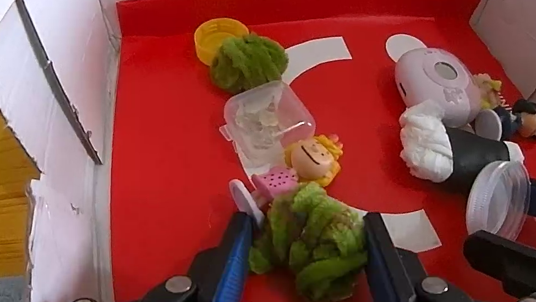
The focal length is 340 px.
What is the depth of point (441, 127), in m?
0.150
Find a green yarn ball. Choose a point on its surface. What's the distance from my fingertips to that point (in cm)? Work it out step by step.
Where the fingertips would meet: at (305, 223), depth ≈ 13.1 cm
Green yarn ball: at (251, 60), depth ≈ 15.0 cm
Ahead = object depth − fingertip depth = 15.0 − 13.1 = 1.9 cm
Right of the fingertips ≈ -2.5 cm
Down from the fingertips ≈ -6.9 cm
Straight-line distance = √(ahead² + right² + down²) = √(1.9² + (-2.5)² + (-6.9)²) = 7.6 cm
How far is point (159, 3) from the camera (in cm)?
16.7
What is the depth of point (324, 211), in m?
0.104
